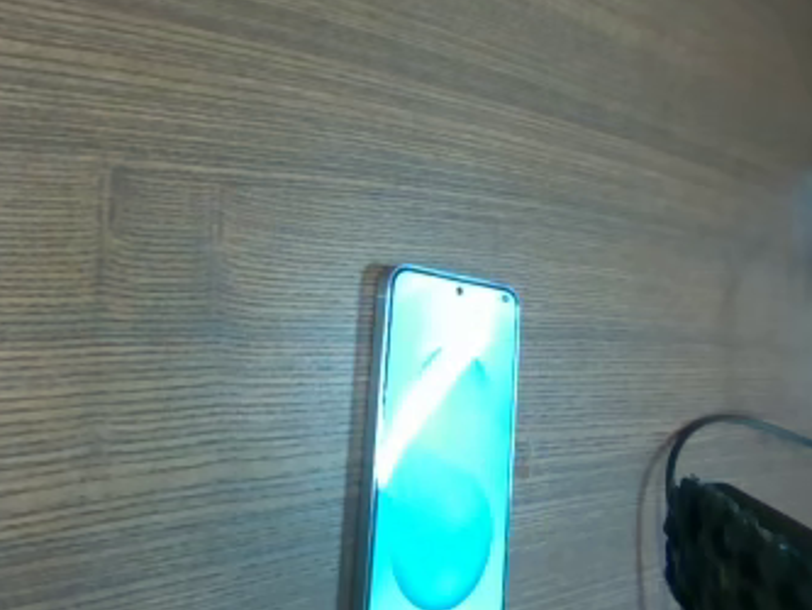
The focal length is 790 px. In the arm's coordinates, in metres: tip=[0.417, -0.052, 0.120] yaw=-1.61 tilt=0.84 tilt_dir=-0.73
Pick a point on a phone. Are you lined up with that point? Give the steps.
Phone: pixel (447, 335)
Where the gripper would land if lowered straight down: (3, 430)
Error right in the image ≈ 0.155 m
Error up in the image ≈ 0.029 m
Image right, in the arm's axes = (cos(yaw), sin(yaw)) = (cos(-1.61), sin(-1.61)) = (-0.039, -0.999)
Image up, in the arm's axes = (-sin(yaw), cos(yaw)) = (0.999, -0.039)
Move = error right × image right + error up × image up = 0.155 × (-0.039, -0.999) + 0.029 × (0.999, -0.039) = (0.023, -0.156) m
Goal = tip + move = (0.417, -0.052) + (0.023, -0.156) = (0.440, -0.208) m
Length of the move = √(0.023² + (-0.156)²) = 0.158 m
Lined up (within 0.02 m)? 0.158 ≥ 0.02, so no
